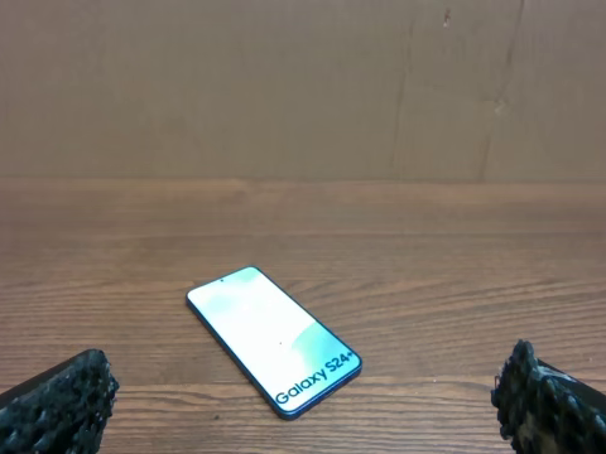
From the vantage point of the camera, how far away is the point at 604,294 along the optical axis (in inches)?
15.50

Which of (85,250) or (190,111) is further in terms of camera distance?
(190,111)

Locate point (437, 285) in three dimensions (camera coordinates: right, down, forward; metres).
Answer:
(0.133, 0.058, 0.402)

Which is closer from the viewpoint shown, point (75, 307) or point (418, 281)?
point (75, 307)

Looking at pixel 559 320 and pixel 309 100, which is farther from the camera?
pixel 309 100

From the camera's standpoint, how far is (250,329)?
1.092 feet

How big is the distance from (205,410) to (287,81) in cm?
42.4

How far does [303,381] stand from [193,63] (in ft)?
1.410

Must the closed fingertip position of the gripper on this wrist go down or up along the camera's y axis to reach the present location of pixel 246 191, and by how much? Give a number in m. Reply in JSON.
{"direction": "up", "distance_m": 0.084}

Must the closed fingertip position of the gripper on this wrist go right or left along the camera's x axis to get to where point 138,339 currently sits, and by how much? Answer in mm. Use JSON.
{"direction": "left", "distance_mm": 134}

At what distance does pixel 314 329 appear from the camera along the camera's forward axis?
1.092ft

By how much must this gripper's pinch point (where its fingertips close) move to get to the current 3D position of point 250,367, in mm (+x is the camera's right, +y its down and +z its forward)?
(-40, 69, 205)

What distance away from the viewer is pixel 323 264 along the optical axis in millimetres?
430

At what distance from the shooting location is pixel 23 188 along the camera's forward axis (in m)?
0.571

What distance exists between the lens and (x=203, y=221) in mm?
504

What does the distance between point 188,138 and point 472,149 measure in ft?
1.374

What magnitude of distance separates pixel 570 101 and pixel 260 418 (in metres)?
0.609

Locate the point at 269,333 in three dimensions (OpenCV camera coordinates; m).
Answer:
(-0.026, 0.085, 0.329)

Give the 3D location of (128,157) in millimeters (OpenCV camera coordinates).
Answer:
(-249, -100, 589)

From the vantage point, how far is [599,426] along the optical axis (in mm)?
66

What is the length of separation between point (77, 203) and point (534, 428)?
57.1 cm

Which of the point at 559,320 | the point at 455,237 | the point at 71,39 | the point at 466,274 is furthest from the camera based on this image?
the point at 71,39

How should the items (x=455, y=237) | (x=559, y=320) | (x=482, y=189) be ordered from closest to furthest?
(x=559, y=320) → (x=455, y=237) → (x=482, y=189)

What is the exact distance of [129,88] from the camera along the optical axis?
54.6 centimetres

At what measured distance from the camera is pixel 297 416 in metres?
0.274

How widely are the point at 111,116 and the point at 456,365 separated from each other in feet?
1.706

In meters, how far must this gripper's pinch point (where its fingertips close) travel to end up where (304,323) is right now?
0.248
